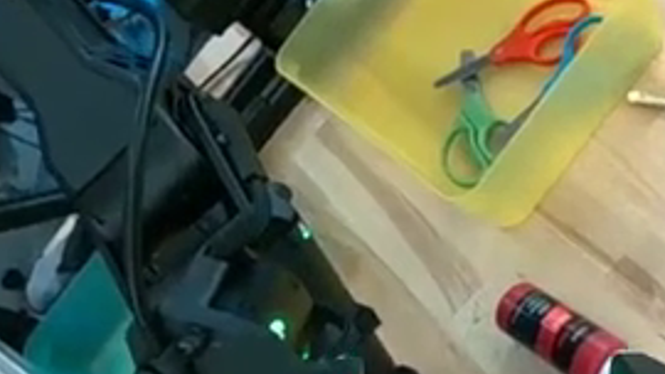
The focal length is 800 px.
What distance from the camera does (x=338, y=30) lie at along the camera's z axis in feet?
2.25

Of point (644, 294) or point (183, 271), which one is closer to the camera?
point (183, 271)

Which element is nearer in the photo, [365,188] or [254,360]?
[254,360]

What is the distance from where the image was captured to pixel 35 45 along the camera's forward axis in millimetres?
361

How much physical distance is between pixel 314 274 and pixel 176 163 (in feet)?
0.26

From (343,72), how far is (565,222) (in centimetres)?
26.7

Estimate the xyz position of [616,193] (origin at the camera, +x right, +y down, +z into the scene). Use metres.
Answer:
(0.176, 0.003, 0.481)

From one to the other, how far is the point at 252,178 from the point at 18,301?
1.601 feet

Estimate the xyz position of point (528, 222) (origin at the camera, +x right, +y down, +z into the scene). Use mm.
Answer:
(128, 23, 515)

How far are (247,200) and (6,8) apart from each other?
131mm

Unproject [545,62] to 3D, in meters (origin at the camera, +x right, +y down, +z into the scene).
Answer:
(0.150, -0.087, 0.558)

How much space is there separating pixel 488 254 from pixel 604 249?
0.269 feet

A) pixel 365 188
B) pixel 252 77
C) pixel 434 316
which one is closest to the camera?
pixel 434 316

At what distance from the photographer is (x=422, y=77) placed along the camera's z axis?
0.64 metres

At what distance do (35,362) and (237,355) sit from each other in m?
0.48

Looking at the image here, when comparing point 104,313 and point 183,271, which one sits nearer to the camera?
point 183,271

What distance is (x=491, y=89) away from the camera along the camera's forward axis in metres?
0.58

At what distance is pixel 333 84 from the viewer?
0.69 m

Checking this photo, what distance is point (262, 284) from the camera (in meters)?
0.32

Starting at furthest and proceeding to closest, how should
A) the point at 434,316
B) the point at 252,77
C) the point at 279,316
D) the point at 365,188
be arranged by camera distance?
1. the point at 252,77
2. the point at 365,188
3. the point at 434,316
4. the point at 279,316

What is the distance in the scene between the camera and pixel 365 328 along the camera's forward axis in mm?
386

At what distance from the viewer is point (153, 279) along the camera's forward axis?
0.35 meters

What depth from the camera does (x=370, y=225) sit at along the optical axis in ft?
1.99
